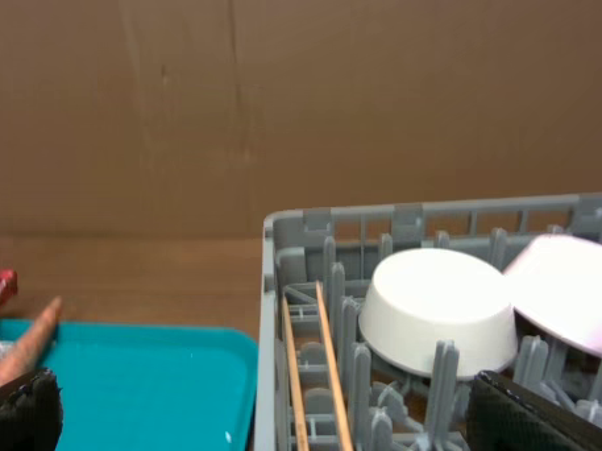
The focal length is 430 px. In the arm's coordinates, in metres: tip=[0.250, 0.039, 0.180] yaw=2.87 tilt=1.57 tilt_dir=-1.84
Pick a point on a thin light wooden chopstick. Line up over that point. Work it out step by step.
Thin light wooden chopstick: at (347, 447)
Where the gripper would land: below the image
Gap right in the image: about 0.040 m
Gap up in the image: about 0.111 m
Image right, in the arm's axes = (cos(yaw), sin(yaw)) = (cos(2.87), sin(2.87)) = (-0.963, 0.268)
Image up, in the arm's axes = (-sin(yaw), cos(yaw)) = (-0.268, -0.963)
Move = gap right * image right + gap up * image up = 0.040 * (-0.963, 0.268) + 0.111 * (-0.268, -0.963) = (-0.068, -0.096) m
New position = tip + move = (0.250, 0.039) + (-0.068, -0.096) = (0.182, -0.057) m
Distance to move = sqrt((-0.068)^2 + (-0.096)^2) = 0.118 m
Already lined up (within 0.02 m)? 0.118 >= 0.02, so no
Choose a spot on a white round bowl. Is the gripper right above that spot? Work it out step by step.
White round bowl: at (437, 298)
Where the gripper would land: below the image
Gap right in the image: about 0.114 m
Gap up in the image: about 0.181 m
Image right, in the arm's axes = (cos(yaw), sin(yaw)) = (cos(2.87), sin(2.87)) = (-0.963, 0.268)
Image up, in the arm's axes = (-sin(yaw), cos(yaw)) = (-0.268, -0.963)
Move = gap right * image right + gap up * image up = 0.114 * (-0.963, 0.268) + 0.181 * (-0.268, -0.963) = (-0.158, -0.144) m
New position = tip + move = (0.250, 0.039) + (-0.158, -0.144) = (0.092, -0.105) m
Distance to move = sqrt((-0.158)^2 + (-0.144)^2) = 0.214 m
Lined up (within 0.02 m)? 0.214 >= 0.02, so no
